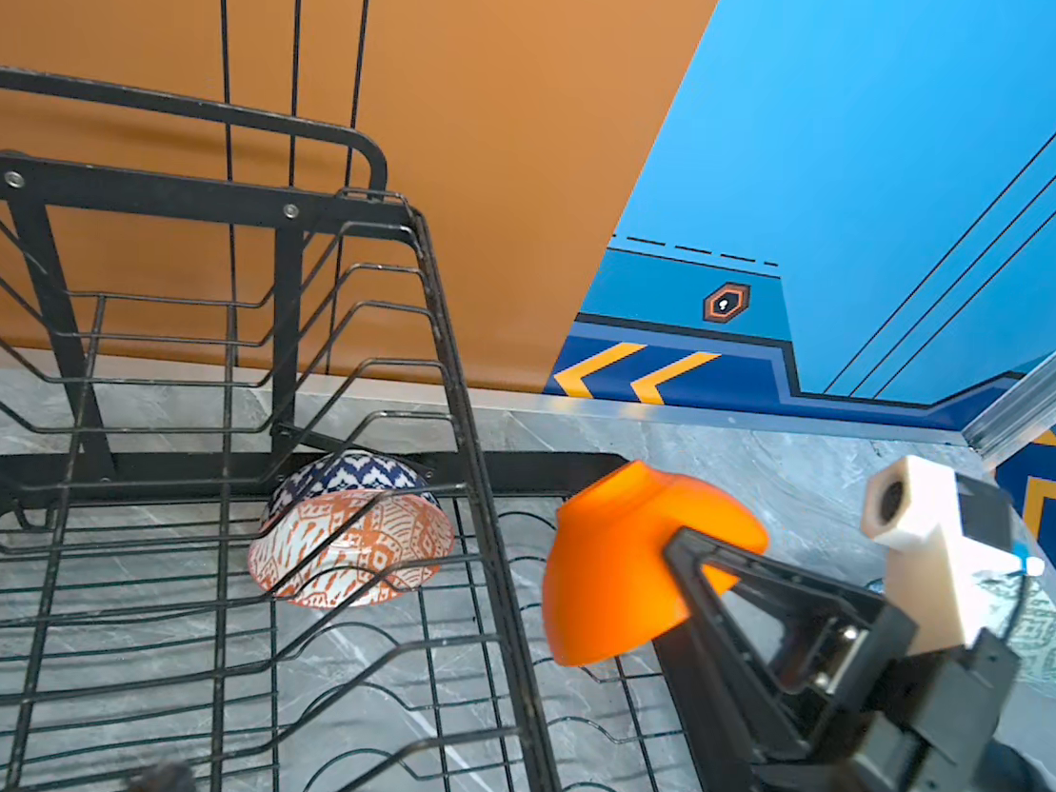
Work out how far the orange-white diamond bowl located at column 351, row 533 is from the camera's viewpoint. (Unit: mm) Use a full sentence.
In this image, the depth of the orange-white diamond bowl located at column 351, row 533 is roughly 352 millimetres.

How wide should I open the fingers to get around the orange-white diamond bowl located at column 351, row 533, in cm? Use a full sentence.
To fit around the orange-white diamond bowl located at column 351, row 533, the fingers should spread 6.6 centimetres.

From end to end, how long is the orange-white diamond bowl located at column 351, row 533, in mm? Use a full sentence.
The span of the orange-white diamond bowl located at column 351, row 533 along its longest direction is 119 millimetres.

